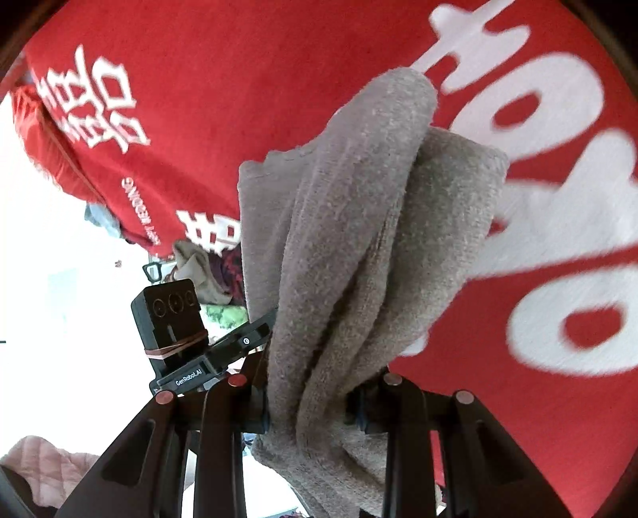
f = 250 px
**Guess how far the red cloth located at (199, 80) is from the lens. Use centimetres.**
About 18.9 cm.

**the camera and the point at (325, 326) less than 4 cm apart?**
No.

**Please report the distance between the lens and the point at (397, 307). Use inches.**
About 3.4 in.

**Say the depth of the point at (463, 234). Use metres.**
About 0.073 m.

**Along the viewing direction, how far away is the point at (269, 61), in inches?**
About 7.0 in.

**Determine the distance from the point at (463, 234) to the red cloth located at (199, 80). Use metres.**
About 0.293 m.

